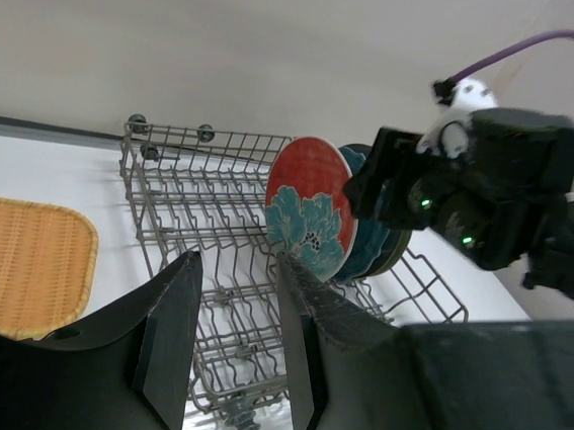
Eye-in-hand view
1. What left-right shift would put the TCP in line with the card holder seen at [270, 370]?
This photo doesn't show any card holder.
2. Tell me the sideways offset of the teal flower seen at [316, 203] relative to the end effector.
0.095 m to the right
